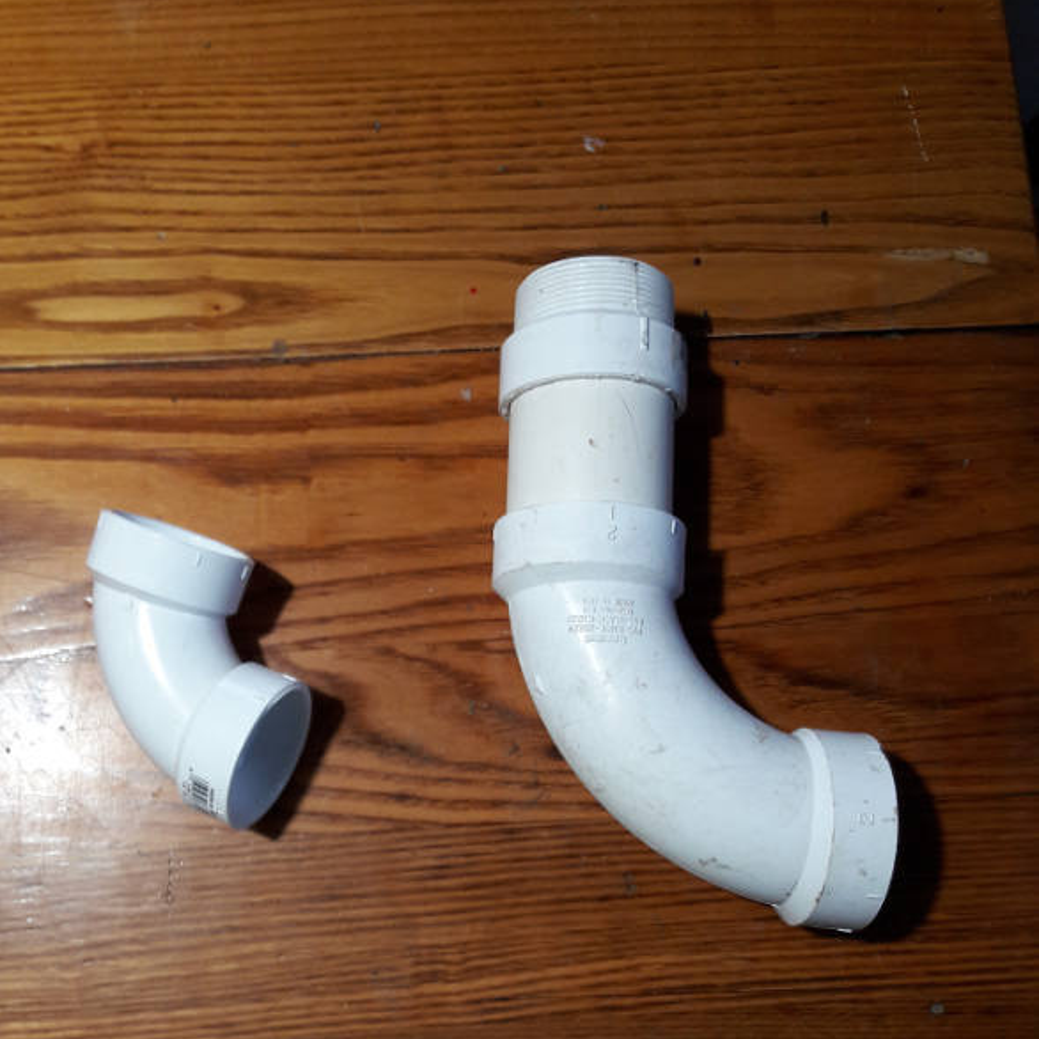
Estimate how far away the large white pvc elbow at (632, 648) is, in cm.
47.4
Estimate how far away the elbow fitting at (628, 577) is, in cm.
47.4
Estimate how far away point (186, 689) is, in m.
0.440
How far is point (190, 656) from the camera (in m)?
0.440
